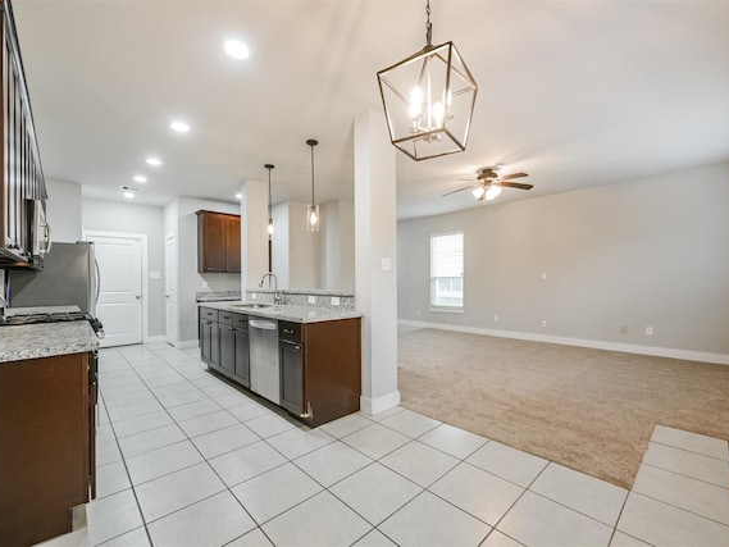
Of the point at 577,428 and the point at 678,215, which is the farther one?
the point at 678,215

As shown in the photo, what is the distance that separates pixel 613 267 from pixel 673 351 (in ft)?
4.79

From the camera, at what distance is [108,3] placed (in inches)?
73.3

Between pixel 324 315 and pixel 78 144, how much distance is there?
3.51m

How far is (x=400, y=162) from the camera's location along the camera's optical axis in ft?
14.7

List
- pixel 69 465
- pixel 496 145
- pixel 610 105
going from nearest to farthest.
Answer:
pixel 69 465
pixel 610 105
pixel 496 145

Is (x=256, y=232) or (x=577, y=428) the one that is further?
(x=256, y=232)

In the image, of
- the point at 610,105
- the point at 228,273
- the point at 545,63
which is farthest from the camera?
the point at 228,273

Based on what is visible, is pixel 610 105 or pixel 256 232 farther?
pixel 256 232

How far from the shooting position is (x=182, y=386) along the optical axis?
12.8 feet

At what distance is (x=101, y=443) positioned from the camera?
256cm

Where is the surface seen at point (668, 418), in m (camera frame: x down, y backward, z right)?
(1.27, -2.82, 2.67)

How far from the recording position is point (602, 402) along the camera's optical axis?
319 cm

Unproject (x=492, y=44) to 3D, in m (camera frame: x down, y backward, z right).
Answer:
(-1.53, -2.17, 0.86)

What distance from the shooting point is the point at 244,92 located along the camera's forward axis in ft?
9.09

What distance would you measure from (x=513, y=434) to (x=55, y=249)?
5.29m

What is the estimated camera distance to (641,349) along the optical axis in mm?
5036

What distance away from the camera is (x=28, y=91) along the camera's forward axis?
2.72 m

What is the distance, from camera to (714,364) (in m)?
4.38

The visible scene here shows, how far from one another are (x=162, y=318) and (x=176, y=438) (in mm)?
4793

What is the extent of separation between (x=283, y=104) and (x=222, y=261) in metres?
3.89

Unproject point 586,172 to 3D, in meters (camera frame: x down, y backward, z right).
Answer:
(-1.49, -4.77, 3.27)

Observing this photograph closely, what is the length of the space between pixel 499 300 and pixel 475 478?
5251mm
